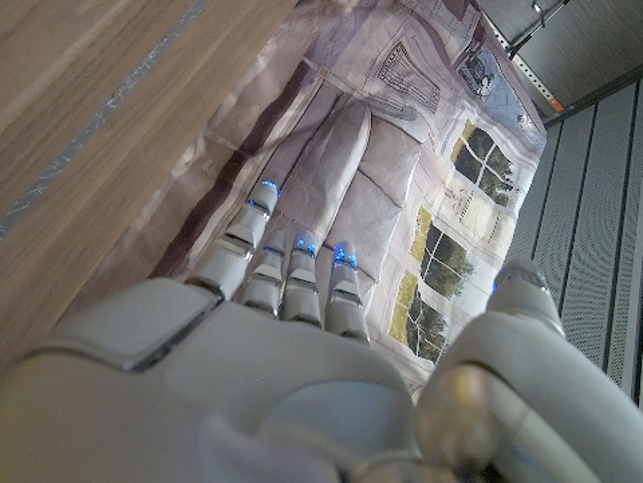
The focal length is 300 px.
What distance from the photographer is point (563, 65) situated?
5.763ft

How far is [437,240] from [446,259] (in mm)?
54

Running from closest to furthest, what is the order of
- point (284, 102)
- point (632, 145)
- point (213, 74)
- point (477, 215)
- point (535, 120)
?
point (213, 74)
point (284, 102)
point (477, 215)
point (535, 120)
point (632, 145)

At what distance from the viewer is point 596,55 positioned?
164.4cm

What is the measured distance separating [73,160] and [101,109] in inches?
2.15

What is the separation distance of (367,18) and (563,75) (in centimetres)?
176.4

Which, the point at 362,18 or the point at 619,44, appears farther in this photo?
the point at 619,44

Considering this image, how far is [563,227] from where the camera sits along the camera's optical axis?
1509mm

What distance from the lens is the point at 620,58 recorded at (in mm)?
1601

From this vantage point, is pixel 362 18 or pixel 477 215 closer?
pixel 362 18

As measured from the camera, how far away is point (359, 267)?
1.987ft

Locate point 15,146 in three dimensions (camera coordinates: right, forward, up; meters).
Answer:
(-0.233, 0.241, 0.066)

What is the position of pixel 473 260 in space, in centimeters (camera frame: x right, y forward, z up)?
(42.7, 81.1, -5.1)

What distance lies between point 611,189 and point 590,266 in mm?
403

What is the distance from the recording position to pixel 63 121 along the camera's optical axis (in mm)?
271

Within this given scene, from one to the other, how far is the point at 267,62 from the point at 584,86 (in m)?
2.124

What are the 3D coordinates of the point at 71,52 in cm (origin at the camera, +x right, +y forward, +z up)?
(-19.0, 24.2, 13.3)

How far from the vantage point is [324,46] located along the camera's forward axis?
760mm

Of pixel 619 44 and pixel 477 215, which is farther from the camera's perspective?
pixel 619 44

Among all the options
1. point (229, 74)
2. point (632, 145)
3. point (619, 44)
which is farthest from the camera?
point (619, 44)

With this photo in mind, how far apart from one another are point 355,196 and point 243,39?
1.095 feet

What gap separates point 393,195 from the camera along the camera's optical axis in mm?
689

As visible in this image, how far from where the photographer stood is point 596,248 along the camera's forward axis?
4.305 feet
